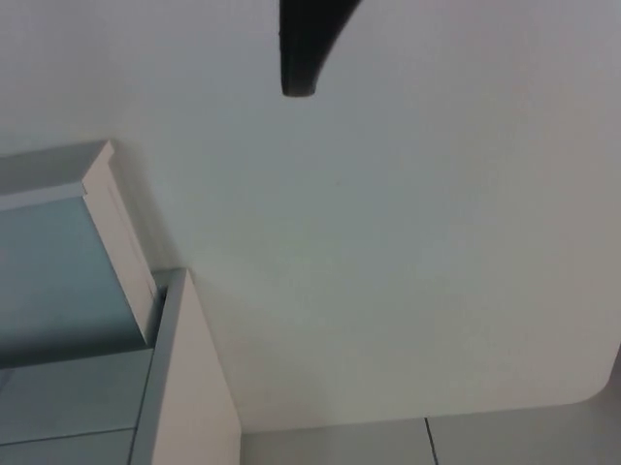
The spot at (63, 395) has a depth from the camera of 18.3 inches.
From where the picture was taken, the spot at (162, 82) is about 17.9 inches away.
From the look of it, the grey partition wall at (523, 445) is 26.4 inches from the camera.
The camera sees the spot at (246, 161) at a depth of 19.6 inches.
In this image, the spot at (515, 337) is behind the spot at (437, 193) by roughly 4.5 inches.
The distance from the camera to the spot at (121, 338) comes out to 22.7 inches.
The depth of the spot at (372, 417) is 28.0 inches.
